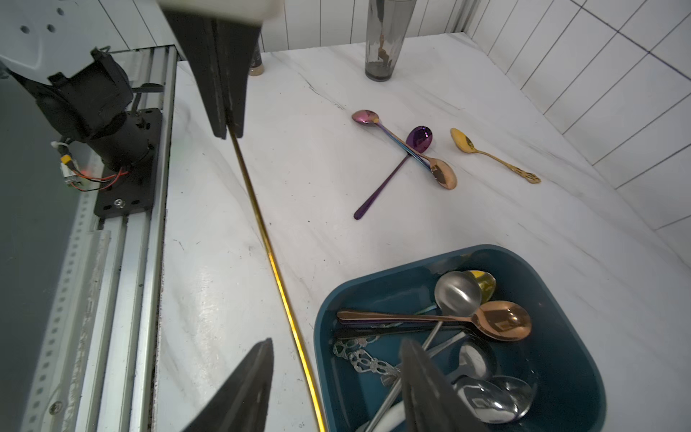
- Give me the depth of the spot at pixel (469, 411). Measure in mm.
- 63mm
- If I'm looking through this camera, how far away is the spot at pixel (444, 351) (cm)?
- 27.0cm
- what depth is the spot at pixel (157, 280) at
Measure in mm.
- 305mm
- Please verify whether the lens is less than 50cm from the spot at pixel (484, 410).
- yes
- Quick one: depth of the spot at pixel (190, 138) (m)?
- 0.415m
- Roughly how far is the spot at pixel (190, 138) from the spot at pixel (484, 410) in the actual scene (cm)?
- 52.7cm
